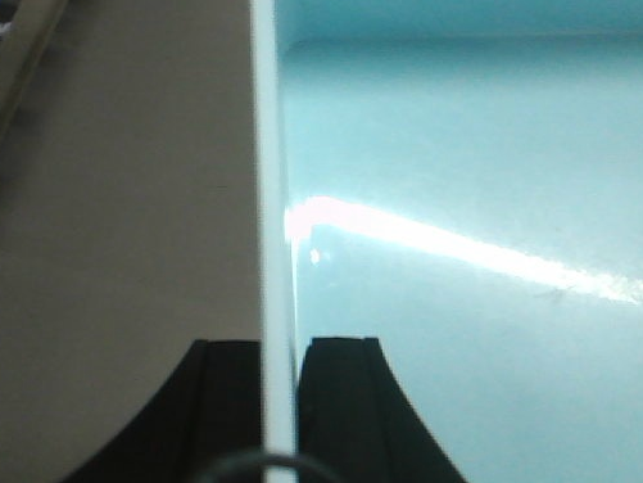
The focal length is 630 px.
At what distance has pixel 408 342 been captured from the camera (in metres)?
0.20

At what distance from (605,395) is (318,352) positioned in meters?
0.11

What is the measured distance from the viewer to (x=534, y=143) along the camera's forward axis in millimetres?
213

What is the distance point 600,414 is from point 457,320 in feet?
0.15

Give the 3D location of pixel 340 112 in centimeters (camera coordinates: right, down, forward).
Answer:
(0.6, -4.2, 20.6)

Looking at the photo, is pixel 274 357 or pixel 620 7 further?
pixel 620 7

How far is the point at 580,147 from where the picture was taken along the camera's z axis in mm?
209

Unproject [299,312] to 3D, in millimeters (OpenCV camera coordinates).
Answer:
(-6, 20, 180)

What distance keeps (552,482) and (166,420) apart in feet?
0.46

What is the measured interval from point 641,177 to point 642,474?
0.274 ft

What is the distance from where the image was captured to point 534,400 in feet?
0.62

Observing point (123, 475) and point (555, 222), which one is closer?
point (123, 475)

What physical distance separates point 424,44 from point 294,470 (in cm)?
17.4

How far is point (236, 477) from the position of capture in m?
0.08

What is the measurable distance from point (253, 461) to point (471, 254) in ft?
0.47

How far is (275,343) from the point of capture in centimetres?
8.9

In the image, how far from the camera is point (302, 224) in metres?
0.19

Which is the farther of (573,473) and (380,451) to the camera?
(573,473)

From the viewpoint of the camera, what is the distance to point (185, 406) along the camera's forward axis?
85 millimetres

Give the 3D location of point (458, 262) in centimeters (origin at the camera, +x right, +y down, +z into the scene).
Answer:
(4.3, 0.7, 20.7)

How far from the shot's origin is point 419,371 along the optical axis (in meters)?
0.19
